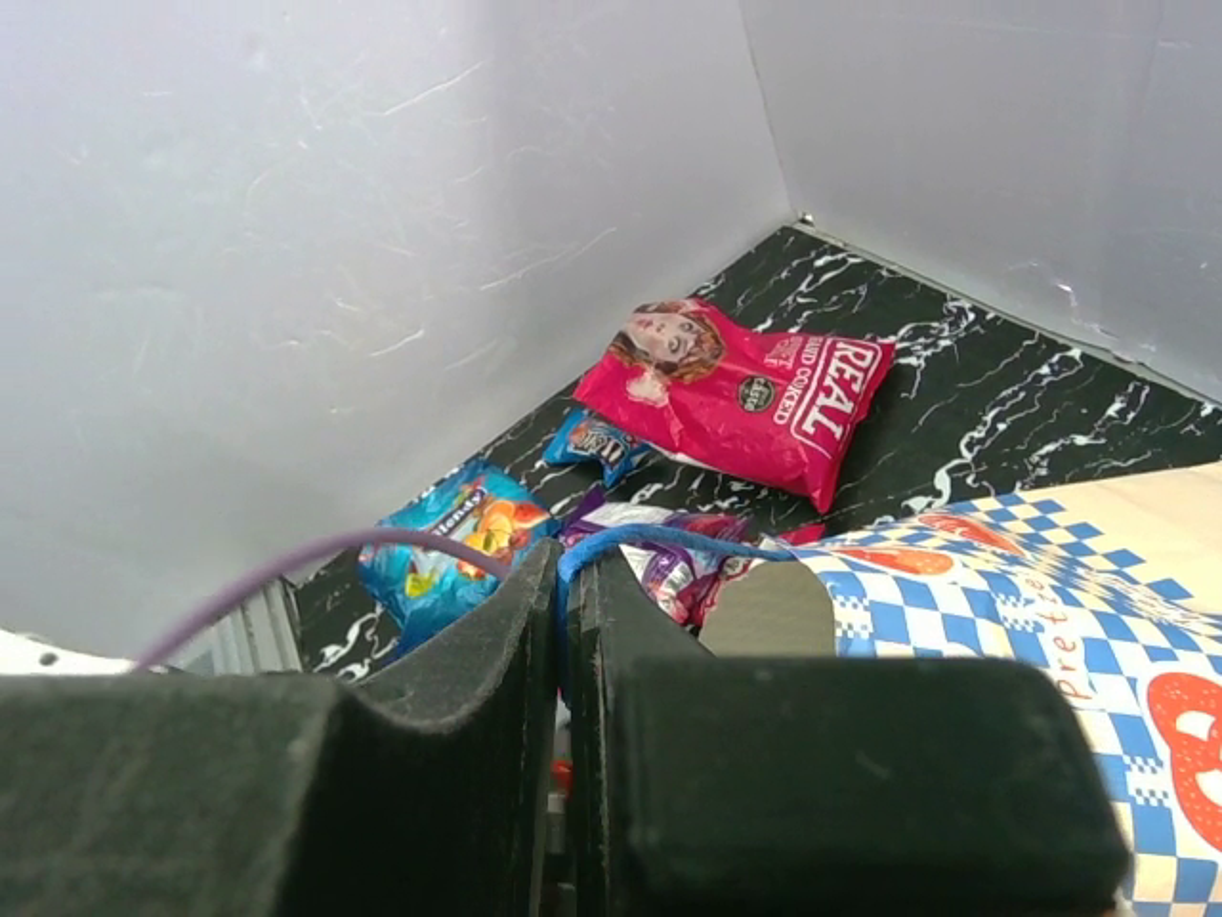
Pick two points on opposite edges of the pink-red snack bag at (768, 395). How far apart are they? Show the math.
Actual size ≈ 21.9 cm
Endpoints: (614, 338), (854, 427)
Size in the image = √((854 - 614)² + (427 - 338)²) = 256 px
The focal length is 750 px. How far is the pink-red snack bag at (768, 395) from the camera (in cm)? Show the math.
Depth = focal length · actual size / size in the image = 750 · 21.9 / 256 = 64.2 cm
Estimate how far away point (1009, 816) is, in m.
0.030
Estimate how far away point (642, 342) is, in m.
0.661
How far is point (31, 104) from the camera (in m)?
0.535
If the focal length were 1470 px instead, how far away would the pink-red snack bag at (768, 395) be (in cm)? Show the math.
Depth = focal length · actual size / size in the image = 1470 · 21.9 / 256 = 125.8 cm
